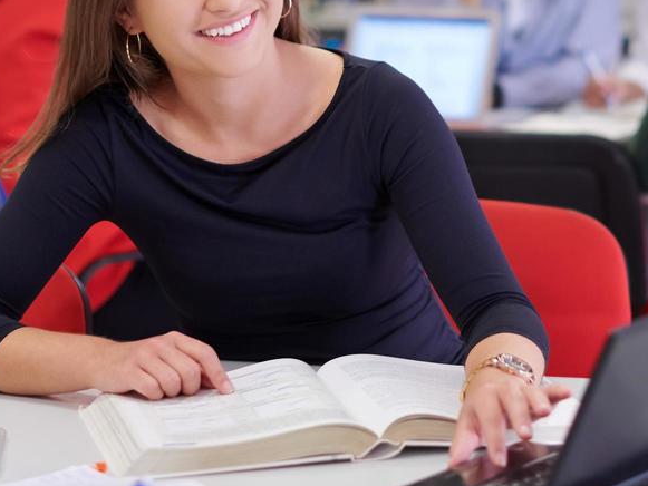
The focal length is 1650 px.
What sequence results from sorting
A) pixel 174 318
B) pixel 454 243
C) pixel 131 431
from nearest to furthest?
pixel 131 431, pixel 454 243, pixel 174 318

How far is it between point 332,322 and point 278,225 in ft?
0.44

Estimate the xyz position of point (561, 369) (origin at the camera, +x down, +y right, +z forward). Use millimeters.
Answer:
(156, 293, 2048)

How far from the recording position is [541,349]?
1662 mm

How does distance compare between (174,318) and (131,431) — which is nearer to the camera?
(131,431)

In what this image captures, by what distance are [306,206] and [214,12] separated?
0.81 feet

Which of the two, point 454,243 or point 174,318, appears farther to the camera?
point 174,318

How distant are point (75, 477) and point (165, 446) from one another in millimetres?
83

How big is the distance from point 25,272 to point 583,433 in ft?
2.59

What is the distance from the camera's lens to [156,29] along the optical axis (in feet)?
6.04

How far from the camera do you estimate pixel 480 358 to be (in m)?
1.60

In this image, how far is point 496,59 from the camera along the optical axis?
3.75 meters

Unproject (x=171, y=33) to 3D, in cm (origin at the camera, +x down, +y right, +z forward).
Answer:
(-23, -17, 182)

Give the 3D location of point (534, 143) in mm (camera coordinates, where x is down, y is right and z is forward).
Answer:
(-176, 373, 2914)

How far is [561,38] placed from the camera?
422 cm

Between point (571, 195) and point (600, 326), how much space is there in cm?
91

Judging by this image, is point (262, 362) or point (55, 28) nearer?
point (262, 362)

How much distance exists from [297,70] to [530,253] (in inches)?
15.4

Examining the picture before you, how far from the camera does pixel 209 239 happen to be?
1.88 metres

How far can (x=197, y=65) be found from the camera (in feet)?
5.99

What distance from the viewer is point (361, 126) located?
1874 mm

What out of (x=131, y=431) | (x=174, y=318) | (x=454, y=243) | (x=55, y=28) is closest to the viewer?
(x=131, y=431)

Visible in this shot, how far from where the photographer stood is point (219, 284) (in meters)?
1.89
